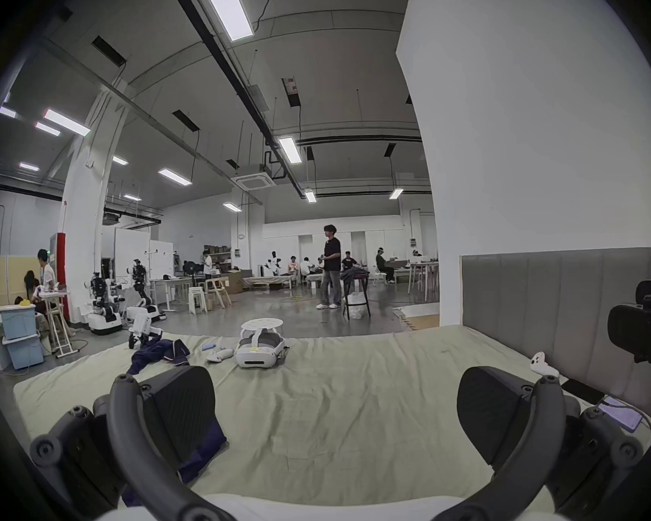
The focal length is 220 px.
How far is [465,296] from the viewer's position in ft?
3.189

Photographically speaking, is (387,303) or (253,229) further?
(253,229)

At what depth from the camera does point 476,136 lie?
0.806 meters

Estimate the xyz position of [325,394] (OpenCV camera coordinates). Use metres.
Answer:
(-0.003, 0.385, 0.544)

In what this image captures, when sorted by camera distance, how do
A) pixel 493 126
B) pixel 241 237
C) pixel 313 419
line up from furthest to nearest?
1. pixel 241 237
2. pixel 493 126
3. pixel 313 419

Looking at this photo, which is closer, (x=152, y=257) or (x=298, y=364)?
(x=298, y=364)

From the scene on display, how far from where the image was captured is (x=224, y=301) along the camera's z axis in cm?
504.8

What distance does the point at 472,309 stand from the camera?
0.908m

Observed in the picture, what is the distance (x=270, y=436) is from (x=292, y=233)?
26.384ft

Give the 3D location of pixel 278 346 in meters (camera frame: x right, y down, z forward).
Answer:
(-0.193, 0.342, 0.806)

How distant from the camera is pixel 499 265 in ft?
2.290

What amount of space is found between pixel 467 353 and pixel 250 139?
7.583 m

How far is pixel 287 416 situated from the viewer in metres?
0.444

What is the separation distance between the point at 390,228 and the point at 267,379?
7.907 metres

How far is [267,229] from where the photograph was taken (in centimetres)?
824.6

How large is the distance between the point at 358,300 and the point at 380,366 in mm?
2505

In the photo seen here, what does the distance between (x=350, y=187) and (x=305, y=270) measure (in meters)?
3.814

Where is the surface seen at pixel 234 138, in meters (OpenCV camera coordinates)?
(-2.972, -3.958, 5.927)

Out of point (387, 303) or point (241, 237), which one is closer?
point (387, 303)

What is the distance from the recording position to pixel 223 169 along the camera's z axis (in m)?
7.397

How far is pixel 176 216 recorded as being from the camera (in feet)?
26.992

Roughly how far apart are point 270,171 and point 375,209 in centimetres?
439.4

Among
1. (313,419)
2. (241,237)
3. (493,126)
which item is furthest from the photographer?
(241,237)
